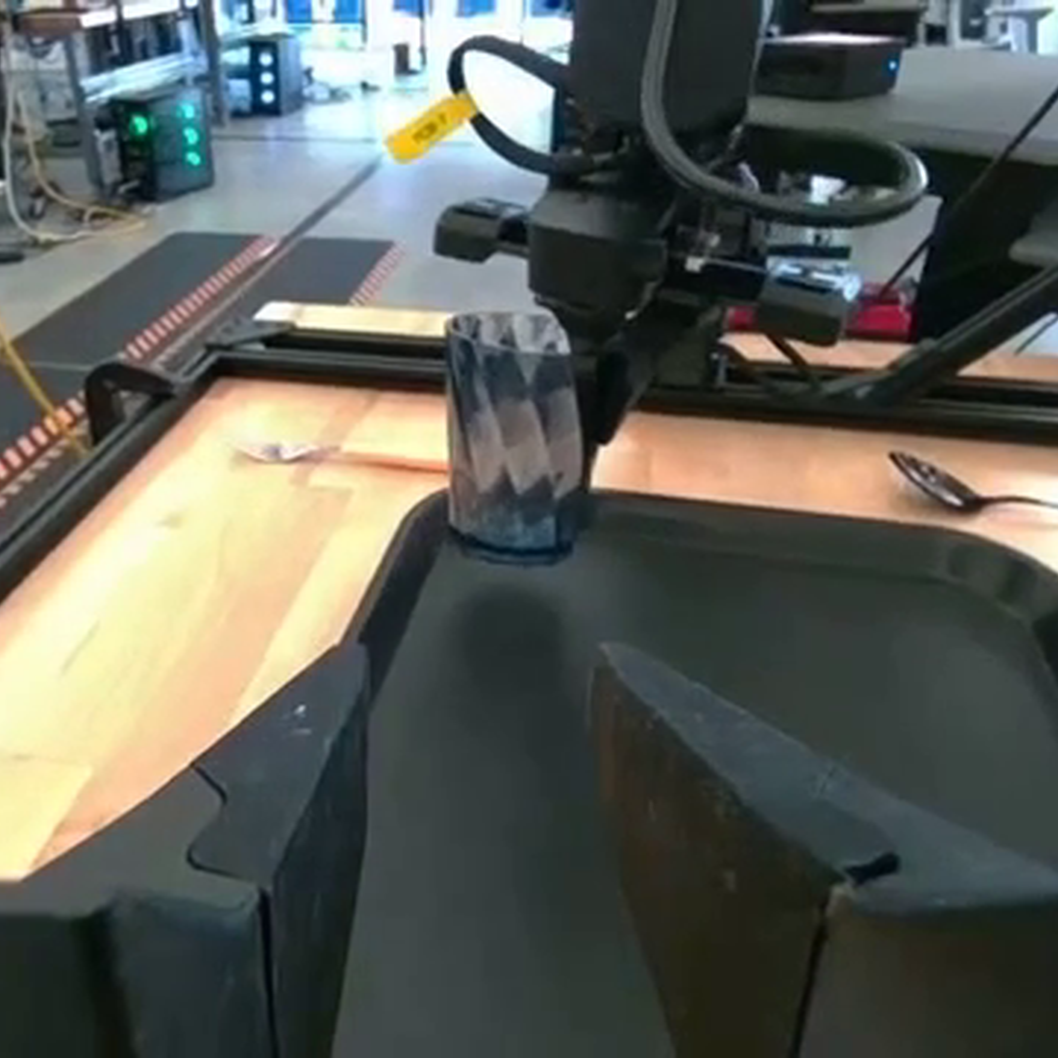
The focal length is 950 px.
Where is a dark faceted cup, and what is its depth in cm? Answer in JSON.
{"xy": [509, 436], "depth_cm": 45.8}
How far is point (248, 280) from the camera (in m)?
3.708
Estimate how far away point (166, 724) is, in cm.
44.4
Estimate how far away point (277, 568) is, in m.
0.551
